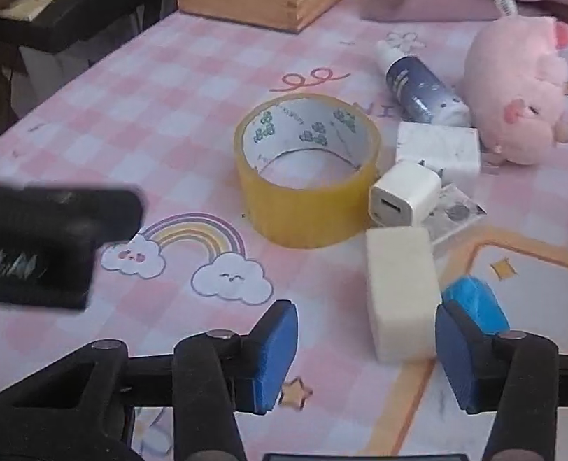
Where in the image can you see a pink plush pig?
=> <522, 93>
Farther one, the point at <317, 133> or the point at <357, 198>?
=> The point at <317, 133>.
At which pixel can you see the white charger cube, and how far away, in cm?
=> <406, 200>, 25.0 centimeters
